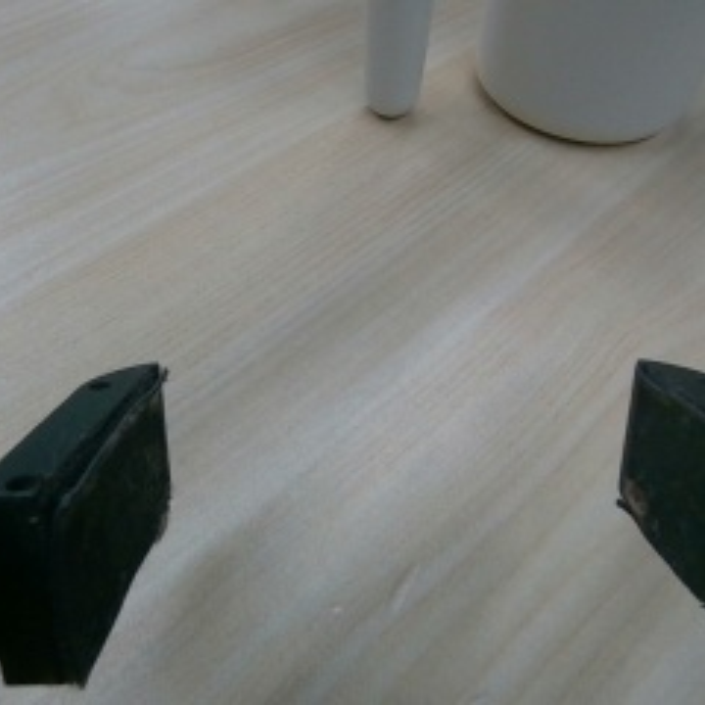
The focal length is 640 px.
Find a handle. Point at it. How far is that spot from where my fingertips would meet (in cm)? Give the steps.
Where the fingertips would meet: pixel (401, 395), depth: about 11.4 cm
Handle: pixel (400, 89), depth: about 19.3 cm
Forward = object depth - fingertip depth = 19.3 - 11.4 = 7.9 cm
Right of the fingertips: about 0.7 cm
Down from the fingertips: about -8.7 cm
Straight-line distance = sqrt(forward^2 + right^2 + down^2) = sqrt(7.9^2 + 0.7^2 + (-8.7)^2) = 11.8 cm
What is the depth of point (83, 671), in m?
0.071
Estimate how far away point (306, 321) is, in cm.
15.7
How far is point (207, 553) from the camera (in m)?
0.124
